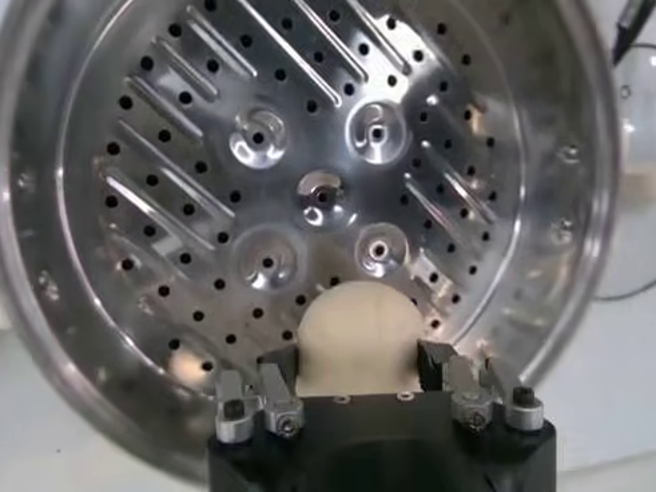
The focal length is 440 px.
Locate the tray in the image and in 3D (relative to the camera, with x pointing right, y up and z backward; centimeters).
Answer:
[306,174], at (-1.3, 4.3, -26.8)

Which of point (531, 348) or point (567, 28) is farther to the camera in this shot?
point (531, 348)

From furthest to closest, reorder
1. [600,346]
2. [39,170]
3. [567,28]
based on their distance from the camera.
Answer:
1. [600,346]
2. [567,28]
3. [39,170]

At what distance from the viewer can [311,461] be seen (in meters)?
0.130

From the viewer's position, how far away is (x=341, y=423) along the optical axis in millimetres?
149

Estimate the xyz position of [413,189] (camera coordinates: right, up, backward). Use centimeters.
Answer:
(5.5, 3.7, -28.6)

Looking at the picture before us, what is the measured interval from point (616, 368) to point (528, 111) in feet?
1.423

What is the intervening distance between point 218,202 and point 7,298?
0.374 feet

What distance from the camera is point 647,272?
1.694 ft

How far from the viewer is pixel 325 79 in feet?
0.848

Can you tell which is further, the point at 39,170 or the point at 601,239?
the point at 601,239

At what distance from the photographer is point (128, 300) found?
25.0cm

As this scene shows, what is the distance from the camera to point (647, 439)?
23.26 inches

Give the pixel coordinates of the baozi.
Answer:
(356,334)

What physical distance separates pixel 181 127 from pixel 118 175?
0.042 meters

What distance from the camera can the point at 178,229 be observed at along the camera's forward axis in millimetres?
254

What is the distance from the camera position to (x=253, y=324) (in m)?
0.277

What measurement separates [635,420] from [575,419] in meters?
0.103

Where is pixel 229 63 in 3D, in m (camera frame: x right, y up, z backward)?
(-0.054, 0.100, -0.244)
